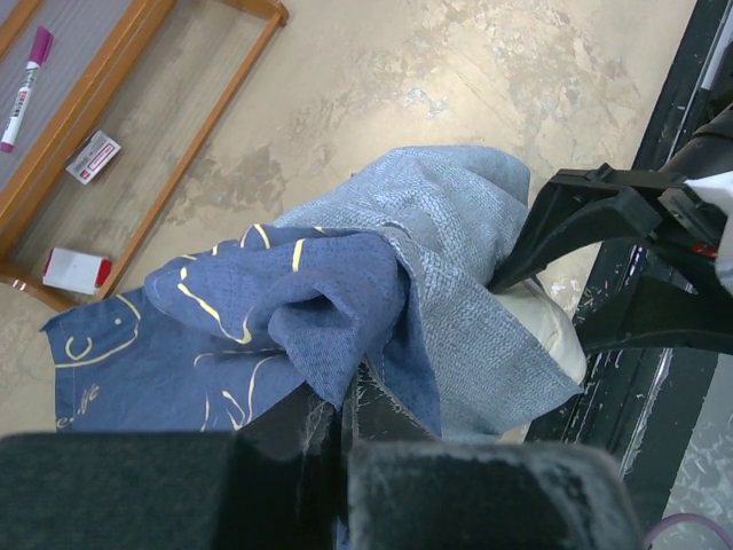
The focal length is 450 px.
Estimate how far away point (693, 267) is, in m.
0.220
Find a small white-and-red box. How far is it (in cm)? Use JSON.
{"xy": [77, 272], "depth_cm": 56.4}
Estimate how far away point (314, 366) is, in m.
0.104
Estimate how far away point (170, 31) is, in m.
0.650
